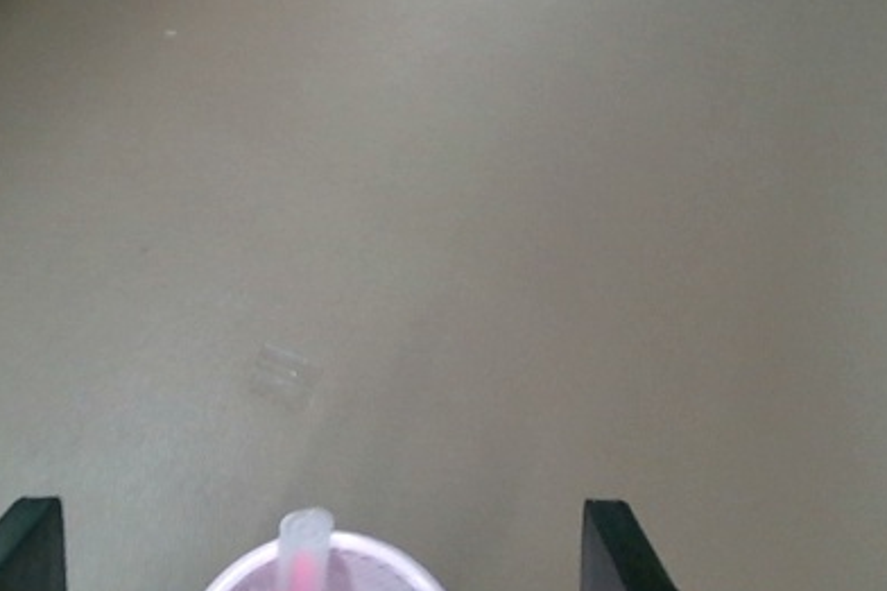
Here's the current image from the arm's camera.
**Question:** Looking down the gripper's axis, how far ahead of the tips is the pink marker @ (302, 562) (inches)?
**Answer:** About 3.2 in along the axis.

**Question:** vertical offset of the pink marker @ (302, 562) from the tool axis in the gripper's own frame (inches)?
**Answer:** Move 2.1 in down.

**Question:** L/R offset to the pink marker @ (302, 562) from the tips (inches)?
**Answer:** Should be 0.5 in left.

